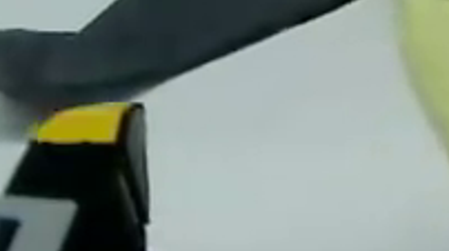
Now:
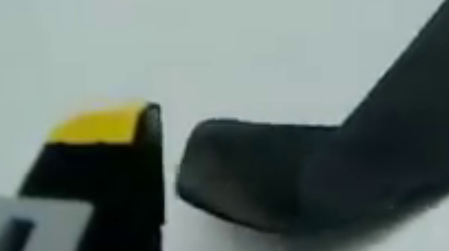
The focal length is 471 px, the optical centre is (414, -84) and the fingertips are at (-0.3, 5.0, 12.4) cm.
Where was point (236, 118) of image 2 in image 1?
[25, 29]
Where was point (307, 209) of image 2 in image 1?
[47, 85]
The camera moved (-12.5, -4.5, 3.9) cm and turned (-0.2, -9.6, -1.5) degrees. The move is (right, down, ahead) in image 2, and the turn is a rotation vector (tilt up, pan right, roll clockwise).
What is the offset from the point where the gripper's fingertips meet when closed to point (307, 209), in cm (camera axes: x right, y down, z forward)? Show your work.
Same point in image 1: (47, 85)
Lens distortion: too large to triangulate
Estimated depth ≈ 18.3 cm
Right of the camera ≈ -4.9 cm
Down from the camera ≈ 13.6 cm
From the fingertips = (right, down, depth) - fingertips = (-4.9, 13.6, 18.3) - (-0.3, 5.0, 12.4) = (-4.6, 8.6, 5.9) cm
Between the fingers? no
